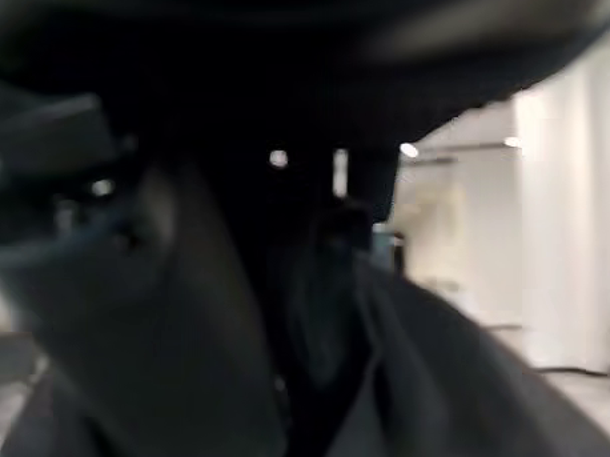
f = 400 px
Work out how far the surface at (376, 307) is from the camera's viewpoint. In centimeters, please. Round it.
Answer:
8 centimeters
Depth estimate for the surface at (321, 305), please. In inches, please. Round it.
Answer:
3 inches
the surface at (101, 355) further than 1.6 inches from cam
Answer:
yes
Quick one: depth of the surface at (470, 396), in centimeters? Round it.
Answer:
7 centimeters
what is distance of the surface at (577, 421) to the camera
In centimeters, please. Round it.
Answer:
8 centimeters
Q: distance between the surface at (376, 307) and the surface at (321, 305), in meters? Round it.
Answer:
0.01 meters
